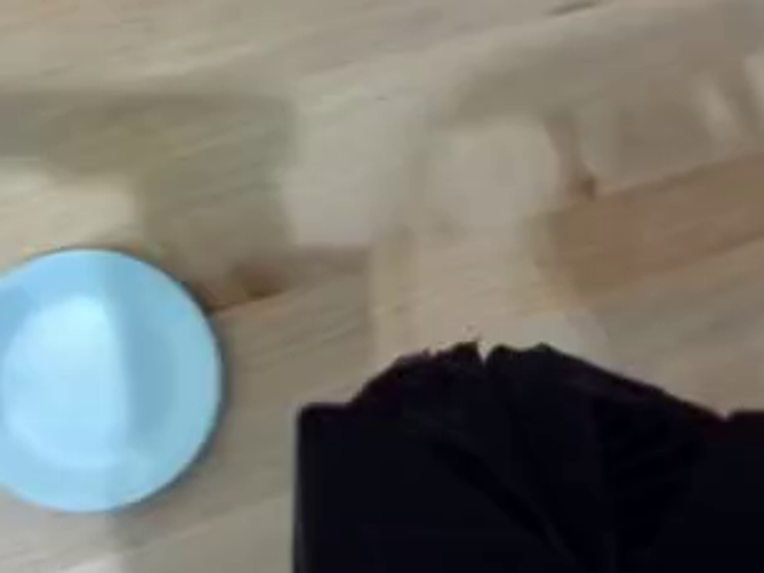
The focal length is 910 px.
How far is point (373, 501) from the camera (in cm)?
14.5
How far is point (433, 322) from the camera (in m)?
0.44
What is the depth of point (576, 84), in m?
0.44
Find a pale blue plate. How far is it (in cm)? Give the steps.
Position in the image: (84, 378)
Endpoints: (85, 250), (85, 511)
Size in pixels = 511 - 250 = 261 px
Actual size ≈ 11.6 cm
Distance from the camera = focal length · actual size / size in pixels = 910 · 11.6 / 261 = 40.4 cm
